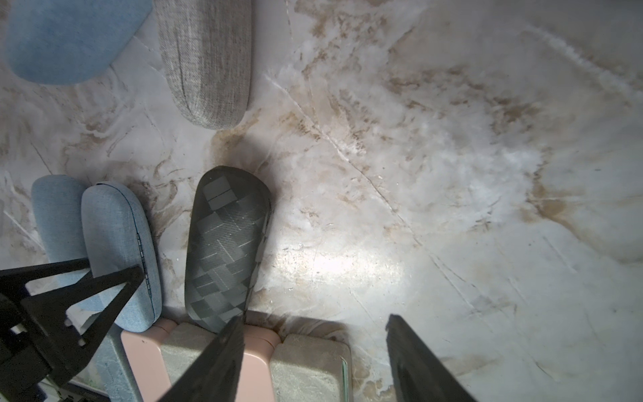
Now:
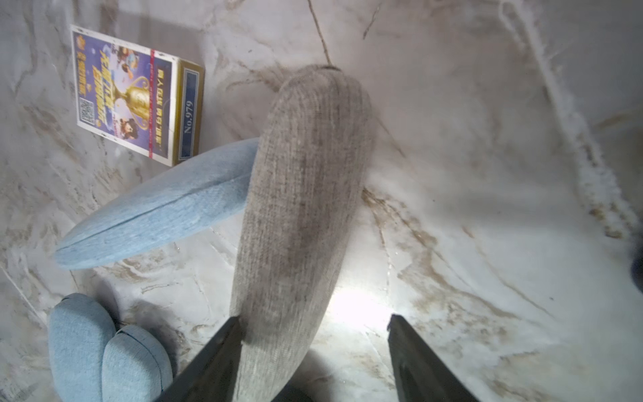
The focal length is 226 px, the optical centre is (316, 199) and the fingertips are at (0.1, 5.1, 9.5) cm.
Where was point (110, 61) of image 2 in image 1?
out of view
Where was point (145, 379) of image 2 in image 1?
[117, 210]
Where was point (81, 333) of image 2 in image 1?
[58, 196]
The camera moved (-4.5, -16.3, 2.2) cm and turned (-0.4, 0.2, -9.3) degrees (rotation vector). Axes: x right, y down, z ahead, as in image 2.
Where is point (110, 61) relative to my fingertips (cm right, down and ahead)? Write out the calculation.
Match in image 1: out of view, so can't triangulate
Depth ≈ 13.8 cm
Right of the camera ≈ -12.6 cm
Down from the camera ≈ -7.9 cm
From the fingertips = (right, down, depth) - fingertips = (-12.6, -7.9, 13.8) - (0.1, 5.1, 9.5) = (-12.7, -13.0, 4.3) cm
Between the fingers? no
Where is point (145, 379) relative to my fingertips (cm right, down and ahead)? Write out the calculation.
Match in image 1: (117, 210)
Lens distortion: small
Without the rotation = (117, 210) rotated by (0.4, -0.2, 9.3) degrees = (117, 176)
Shift in y = 176 - 379 = -203 px
Pixels from centre = 176 - 199 = -23 px
Depth = (focal length · move down - pixels from centre · move ahead) / shift = (226 · (-16.3) - (-23) · 2.2) / (-203) = (-3683.8 - (-50.6)) / (-203) = -3633.2 / (-203) = 17.9 cm
Right of the camera ≈ -13.6 cm
Down from the camera ≈ 13.3 cm
From the fingertips = (right, down, depth) - fingertips = (-13.6, 13.3, 17.9) - (0.1, 5.1, 9.5) = (-13.7, 8.2, 8.4) cm
Between the fingers? no
